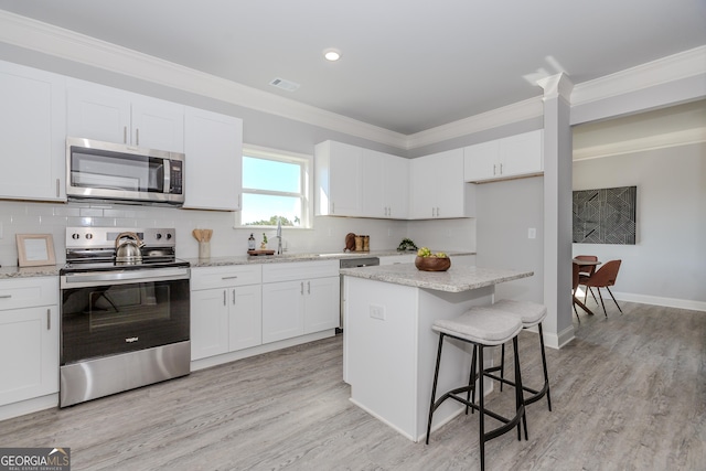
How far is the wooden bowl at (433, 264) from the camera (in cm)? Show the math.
Endpoints: (414, 264), (451, 264)
Real span ~ 23.7 cm
Apparent span = 451 - 414 = 37 px
Focal length ~ 340 px
Depth = focal length * real span / apparent span = 340 * 23.7 / 37 = 217.8 cm
